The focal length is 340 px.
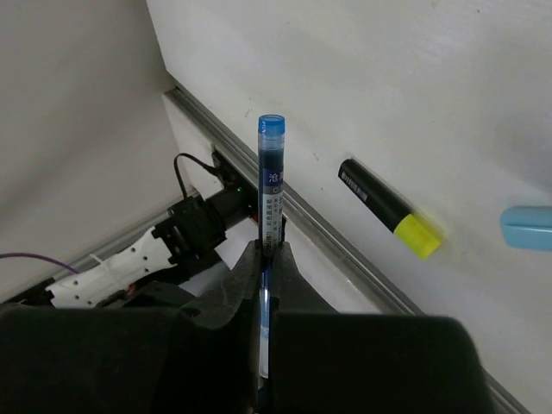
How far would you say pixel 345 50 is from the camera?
0.794ft

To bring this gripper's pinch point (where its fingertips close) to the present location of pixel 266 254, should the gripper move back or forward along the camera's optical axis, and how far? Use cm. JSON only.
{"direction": "back", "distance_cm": 1.8}

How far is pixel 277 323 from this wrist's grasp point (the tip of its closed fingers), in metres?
0.12

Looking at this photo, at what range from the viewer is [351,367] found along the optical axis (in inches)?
1.19

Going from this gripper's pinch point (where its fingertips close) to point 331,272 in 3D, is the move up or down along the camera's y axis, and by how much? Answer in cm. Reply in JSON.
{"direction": "down", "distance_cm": 7.2}

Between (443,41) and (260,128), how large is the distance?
0.13m

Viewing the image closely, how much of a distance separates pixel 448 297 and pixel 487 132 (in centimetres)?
16.1

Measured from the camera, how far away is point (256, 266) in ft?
0.36

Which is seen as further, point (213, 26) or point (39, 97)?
point (39, 97)

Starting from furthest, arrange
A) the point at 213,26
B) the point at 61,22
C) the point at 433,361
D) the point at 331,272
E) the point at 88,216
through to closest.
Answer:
the point at 88,216, the point at 61,22, the point at 331,272, the point at 213,26, the point at 433,361

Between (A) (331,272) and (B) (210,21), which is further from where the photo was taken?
(A) (331,272)

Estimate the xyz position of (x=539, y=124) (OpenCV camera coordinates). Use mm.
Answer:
(127, -40, 165)

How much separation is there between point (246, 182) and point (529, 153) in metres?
0.40

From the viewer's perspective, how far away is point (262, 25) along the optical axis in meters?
0.30

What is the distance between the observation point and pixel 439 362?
0.100ft

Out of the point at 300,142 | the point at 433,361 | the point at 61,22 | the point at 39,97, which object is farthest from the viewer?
the point at 39,97

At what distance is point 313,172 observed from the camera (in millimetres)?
367

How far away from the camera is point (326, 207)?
0.38 m

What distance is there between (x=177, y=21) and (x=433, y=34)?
0.38m

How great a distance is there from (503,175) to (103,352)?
0.719 ft

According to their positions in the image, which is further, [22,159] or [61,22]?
[22,159]

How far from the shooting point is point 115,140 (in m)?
0.68

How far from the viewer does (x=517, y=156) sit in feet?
0.60

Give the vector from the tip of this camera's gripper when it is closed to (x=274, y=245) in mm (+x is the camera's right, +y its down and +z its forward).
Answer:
(2, -2, -11)

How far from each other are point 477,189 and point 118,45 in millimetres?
600

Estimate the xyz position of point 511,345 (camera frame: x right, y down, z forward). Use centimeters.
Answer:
(17.6, 10.9, 25.8)

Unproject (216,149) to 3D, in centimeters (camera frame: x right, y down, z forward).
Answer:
(-11.5, -9.4, 57.9)
